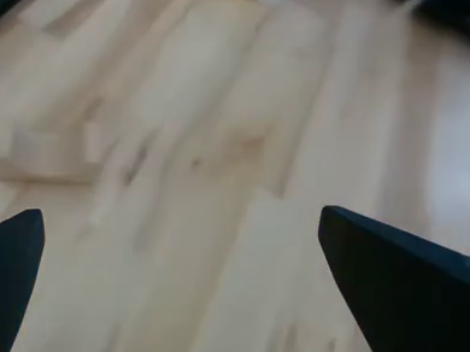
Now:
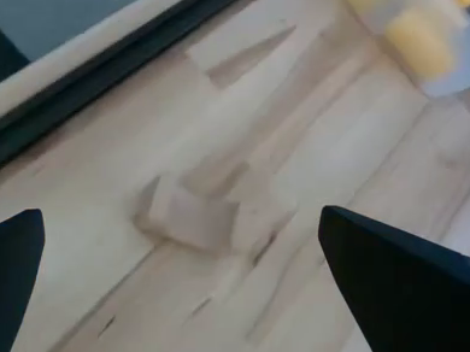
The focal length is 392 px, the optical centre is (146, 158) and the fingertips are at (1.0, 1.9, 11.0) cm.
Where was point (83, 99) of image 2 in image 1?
out of view
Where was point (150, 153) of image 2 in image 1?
out of view
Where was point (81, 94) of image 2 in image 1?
out of view
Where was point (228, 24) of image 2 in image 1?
out of view
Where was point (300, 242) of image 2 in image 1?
[171, 153]
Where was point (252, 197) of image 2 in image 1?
[113, 124]
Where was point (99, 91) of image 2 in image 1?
out of view
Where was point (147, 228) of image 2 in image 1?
[10, 177]
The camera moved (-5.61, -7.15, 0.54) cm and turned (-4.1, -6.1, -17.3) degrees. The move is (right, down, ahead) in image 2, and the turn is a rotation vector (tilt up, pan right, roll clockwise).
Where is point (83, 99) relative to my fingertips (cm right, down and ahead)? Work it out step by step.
Same point in image 1: out of view, so can't triangulate
Estimated depth ≈ 24.8 cm
Right of the camera = (x − centre x) × depth / focal length = (83 − 146) × 24.8 / 392 = -4.0 cm
Down from the camera = (y − centre y) × depth / focal length = (99 − 158) × 24.8 / 392 = -3.7 cm
Offset = (right, down, depth) − fingertips = (-4.0, -3.7, 24.8) − (1.0, 1.9, 11.0) = (-5.0, -5.6, 13.8) cm
Is that point where the fingertips would close? no
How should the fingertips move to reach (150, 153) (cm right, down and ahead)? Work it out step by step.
Same point in image 1: out of view, so can't triangulate
Estimated depth ≈ 25.9 cm
Right of the camera = (x − centre x) × depth / focal length = (150 − 146) × 25.9 / 392 = 0.3 cm
Down from the camera = (y − centre y) × depth / focal length = (153 − 158) × 25.9 / 392 = -0.3 cm
Offset = (right, down, depth) − fingertips = (0.3, -0.3, 25.9) − (1.0, 1.9, 11.0) = (-0.7, -2.2, 14.9) cm
Is that point where the fingertips would close? no
